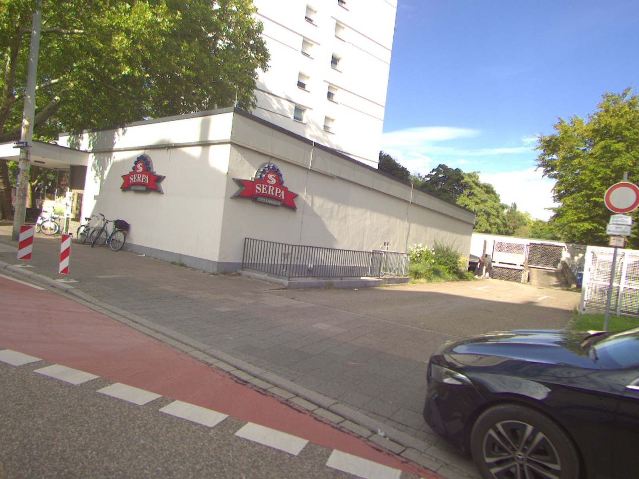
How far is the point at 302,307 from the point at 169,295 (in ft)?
8.71

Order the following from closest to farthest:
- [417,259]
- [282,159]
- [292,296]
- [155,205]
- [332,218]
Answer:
[292,296], [282,159], [155,205], [332,218], [417,259]

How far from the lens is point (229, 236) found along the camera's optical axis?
11223 millimetres

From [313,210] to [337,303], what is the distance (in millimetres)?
5704

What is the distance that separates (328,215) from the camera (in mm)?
14710

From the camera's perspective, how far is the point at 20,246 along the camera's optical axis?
9.15 metres

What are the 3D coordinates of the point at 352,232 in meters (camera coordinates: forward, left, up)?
(16.07, -1.38, 0.27)

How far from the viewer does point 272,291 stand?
9.54 meters

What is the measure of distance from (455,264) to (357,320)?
16.3m

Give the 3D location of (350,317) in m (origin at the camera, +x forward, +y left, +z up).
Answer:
(7.46, -0.59, -1.42)

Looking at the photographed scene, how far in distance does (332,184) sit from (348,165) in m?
1.18

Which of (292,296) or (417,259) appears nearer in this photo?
(292,296)

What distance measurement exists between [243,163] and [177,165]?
2.55m

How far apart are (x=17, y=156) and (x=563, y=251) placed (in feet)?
134

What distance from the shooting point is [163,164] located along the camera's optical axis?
42.9 feet

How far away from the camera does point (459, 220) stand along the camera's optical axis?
25.8 m

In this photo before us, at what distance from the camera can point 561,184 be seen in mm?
21399

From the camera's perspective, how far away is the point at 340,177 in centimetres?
1498

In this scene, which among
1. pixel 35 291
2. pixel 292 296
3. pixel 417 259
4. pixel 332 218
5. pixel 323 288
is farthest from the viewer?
pixel 417 259

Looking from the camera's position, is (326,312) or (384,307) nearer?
(326,312)

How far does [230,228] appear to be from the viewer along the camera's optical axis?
11.3 metres

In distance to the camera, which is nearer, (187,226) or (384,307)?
(384,307)

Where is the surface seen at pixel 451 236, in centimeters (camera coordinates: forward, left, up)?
(2500, -848, 21)
